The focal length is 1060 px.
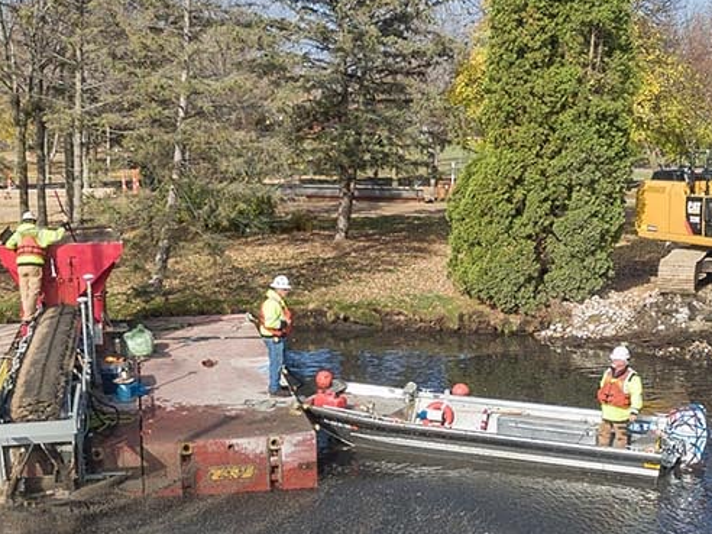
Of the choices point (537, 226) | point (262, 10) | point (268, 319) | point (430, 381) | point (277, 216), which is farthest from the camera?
point (277, 216)

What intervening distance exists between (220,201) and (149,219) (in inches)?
62.7

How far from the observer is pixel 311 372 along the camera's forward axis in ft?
62.2

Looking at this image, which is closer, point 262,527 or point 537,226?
point 262,527

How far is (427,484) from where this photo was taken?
13543mm

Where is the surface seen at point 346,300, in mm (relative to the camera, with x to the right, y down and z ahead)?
(-211, 758, 24451)

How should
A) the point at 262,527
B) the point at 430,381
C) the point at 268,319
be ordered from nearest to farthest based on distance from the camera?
the point at 262,527 → the point at 268,319 → the point at 430,381

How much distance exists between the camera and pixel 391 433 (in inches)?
566

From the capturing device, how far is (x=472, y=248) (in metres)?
23.5

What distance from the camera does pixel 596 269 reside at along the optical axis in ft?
75.2

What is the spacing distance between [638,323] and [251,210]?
356 inches

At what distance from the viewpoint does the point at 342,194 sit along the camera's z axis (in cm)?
3097

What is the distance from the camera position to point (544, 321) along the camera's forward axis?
74.2 feet

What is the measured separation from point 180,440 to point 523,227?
11609mm

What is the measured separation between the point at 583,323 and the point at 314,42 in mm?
11050

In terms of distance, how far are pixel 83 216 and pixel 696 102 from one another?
76.7 ft

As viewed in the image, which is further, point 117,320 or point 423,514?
point 117,320

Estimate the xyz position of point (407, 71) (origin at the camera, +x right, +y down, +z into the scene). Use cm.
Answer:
(143, -542, 2912)

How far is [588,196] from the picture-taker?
22370 millimetres

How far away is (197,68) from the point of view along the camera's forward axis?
23.2 meters

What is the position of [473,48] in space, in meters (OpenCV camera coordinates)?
(4.35, -8.06, 38.71)

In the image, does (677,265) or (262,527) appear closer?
(262,527)

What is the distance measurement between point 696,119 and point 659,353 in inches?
759
